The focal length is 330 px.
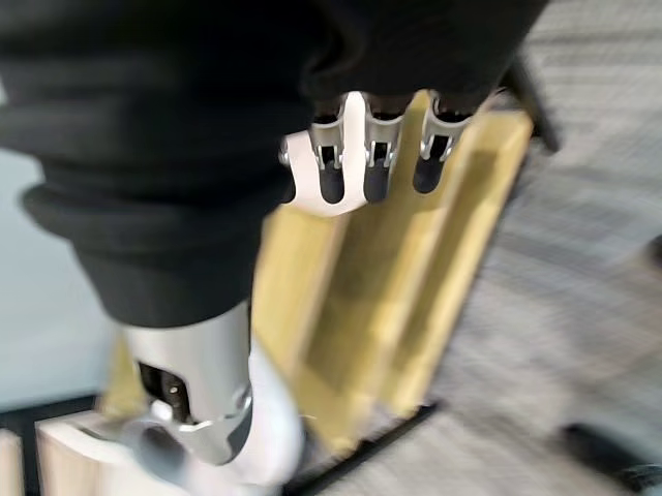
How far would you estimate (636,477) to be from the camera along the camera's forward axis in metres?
0.456

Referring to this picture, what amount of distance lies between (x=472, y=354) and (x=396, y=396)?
169 mm

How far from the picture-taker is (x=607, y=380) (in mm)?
499

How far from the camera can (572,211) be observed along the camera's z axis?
540 mm

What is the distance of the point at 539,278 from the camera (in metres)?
0.566

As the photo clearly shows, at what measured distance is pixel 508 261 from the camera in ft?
1.961

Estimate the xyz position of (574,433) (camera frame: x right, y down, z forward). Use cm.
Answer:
(40.4, 26.5, 50.4)

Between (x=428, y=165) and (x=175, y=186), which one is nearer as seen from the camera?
(x=175, y=186)

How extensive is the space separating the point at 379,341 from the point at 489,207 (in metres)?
0.299

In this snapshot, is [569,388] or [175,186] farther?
[569,388]

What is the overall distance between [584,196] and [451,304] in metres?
0.273

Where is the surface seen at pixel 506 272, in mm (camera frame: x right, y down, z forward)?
(351, 16, 598)

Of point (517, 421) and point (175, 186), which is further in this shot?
point (517, 421)

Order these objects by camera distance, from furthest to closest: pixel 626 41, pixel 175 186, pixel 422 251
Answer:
pixel 626 41, pixel 422 251, pixel 175 186

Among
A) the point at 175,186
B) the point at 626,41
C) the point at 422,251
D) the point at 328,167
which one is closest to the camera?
the point at 175,186

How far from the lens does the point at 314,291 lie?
1.037 ft

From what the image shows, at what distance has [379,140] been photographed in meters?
0.139

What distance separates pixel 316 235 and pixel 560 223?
1.565 ft

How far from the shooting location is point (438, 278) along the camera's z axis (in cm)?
57.0

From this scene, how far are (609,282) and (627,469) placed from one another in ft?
0.899

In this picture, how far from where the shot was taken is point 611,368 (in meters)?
0.497

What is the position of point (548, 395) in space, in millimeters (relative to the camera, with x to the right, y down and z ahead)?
(392, 221, 546)
